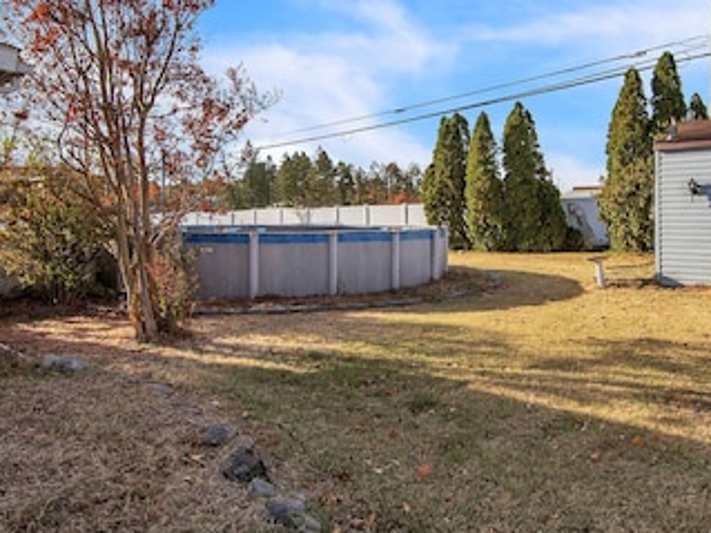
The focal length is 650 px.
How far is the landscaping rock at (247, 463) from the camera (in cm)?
330.3
